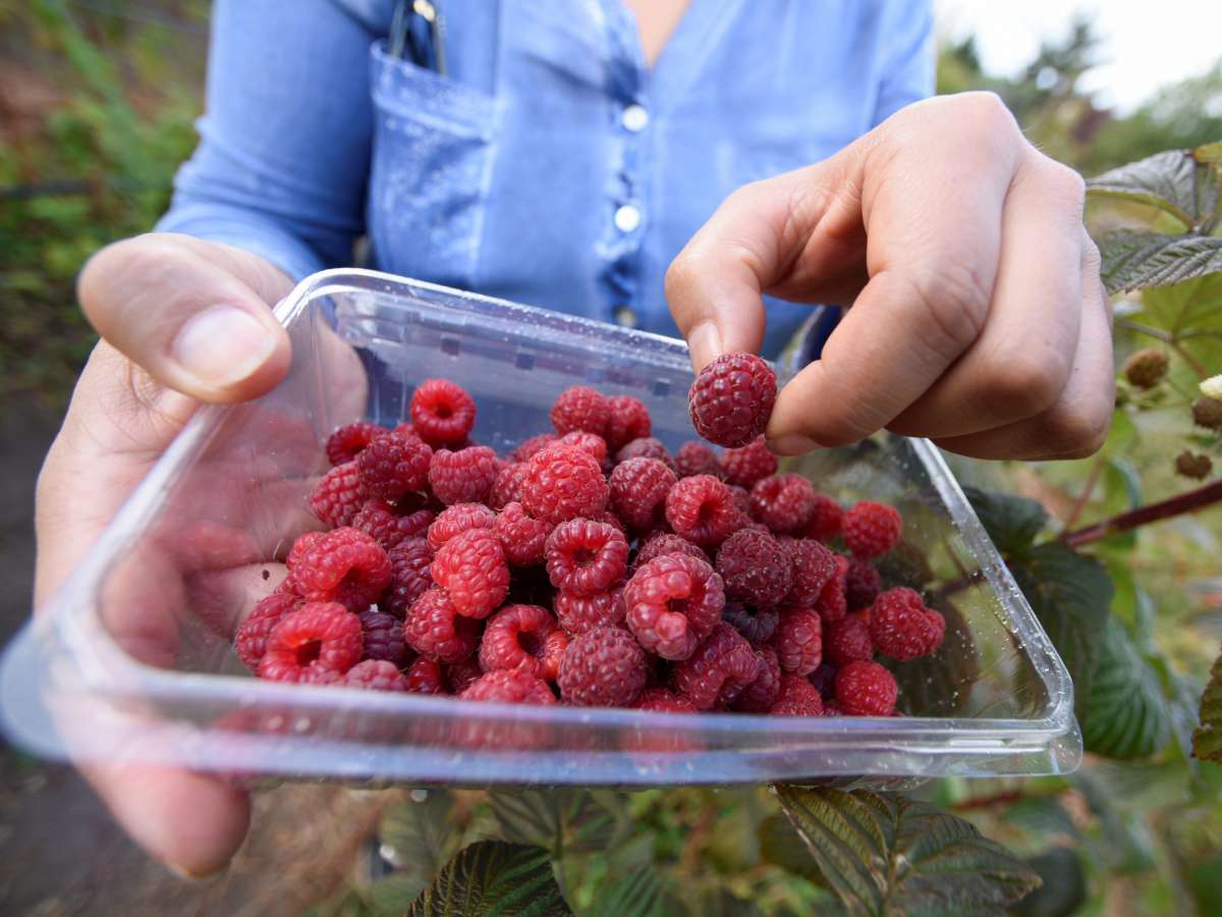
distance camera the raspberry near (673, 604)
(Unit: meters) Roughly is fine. about 0.21 m
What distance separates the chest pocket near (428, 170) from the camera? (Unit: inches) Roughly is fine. about 13 in
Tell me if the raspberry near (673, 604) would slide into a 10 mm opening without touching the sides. no
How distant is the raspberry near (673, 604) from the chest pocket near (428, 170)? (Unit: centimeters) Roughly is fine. about 23 cm
